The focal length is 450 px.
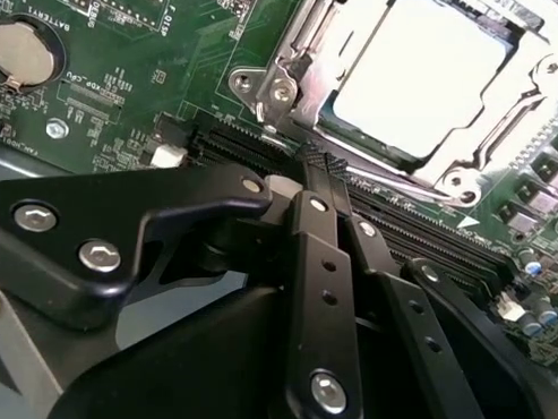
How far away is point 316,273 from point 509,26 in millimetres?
101

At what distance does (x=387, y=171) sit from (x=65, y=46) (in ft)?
0.38

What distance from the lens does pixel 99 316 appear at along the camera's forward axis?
2.77 inches

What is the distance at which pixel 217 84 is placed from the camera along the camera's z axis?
0.488 ft

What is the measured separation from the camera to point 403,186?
0.17 m

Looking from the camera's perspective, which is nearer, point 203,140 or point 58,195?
point 58,195

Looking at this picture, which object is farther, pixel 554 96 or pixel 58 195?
pixel 554 96

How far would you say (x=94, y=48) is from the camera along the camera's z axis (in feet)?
0.47

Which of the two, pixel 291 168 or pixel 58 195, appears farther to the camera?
pixel 291 168

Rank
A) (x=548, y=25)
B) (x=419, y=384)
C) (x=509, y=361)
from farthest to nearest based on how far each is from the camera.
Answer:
(x=548, y=25) > (x=509, y=361) > (x=419, y=384)

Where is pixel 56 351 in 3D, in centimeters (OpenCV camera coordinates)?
(-3.3, 2.1, 6.6)

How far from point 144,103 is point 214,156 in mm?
30

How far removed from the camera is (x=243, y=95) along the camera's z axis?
15.0 cm

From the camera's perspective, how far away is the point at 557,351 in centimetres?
21.9

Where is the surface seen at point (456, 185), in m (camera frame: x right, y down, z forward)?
(0.064, -0.009, 0.161)

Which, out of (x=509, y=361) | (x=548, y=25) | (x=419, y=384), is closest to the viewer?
(x=419, y=384)

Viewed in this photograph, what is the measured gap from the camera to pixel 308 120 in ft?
0.48

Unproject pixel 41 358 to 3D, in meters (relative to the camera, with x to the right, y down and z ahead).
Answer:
(-0.034, 0.021, 0.065)

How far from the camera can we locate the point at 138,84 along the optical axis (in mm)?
150

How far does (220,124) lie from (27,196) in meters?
0.09

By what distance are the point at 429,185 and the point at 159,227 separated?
0.11 m

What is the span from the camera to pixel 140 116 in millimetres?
156
